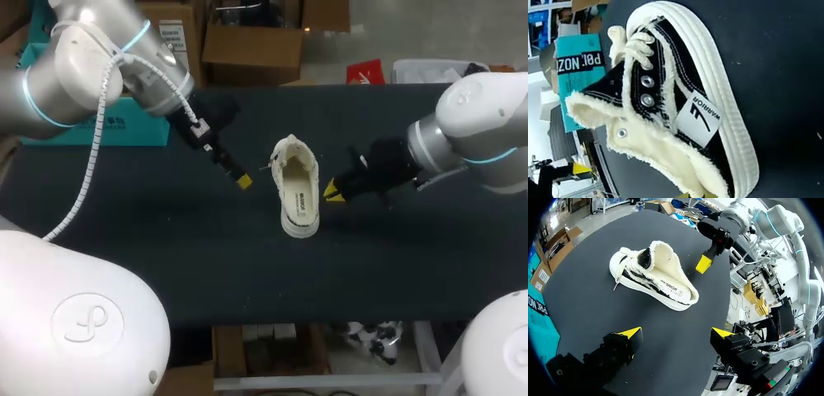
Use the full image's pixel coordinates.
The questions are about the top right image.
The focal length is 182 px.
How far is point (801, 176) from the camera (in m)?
0.14
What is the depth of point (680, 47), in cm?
16.2
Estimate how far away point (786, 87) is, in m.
0.13
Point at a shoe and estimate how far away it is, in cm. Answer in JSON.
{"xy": [672, 110], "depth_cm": 14.1}
